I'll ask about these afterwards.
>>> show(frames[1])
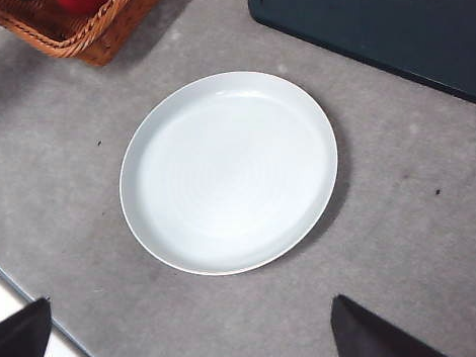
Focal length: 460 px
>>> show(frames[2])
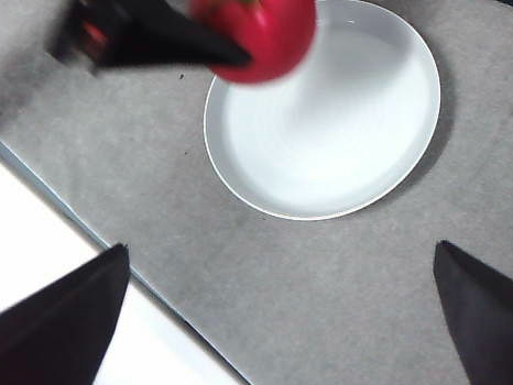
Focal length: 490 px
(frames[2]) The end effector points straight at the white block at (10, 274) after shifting 9 in to the left and 8 in down.
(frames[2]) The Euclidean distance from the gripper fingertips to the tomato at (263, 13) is 6 in.
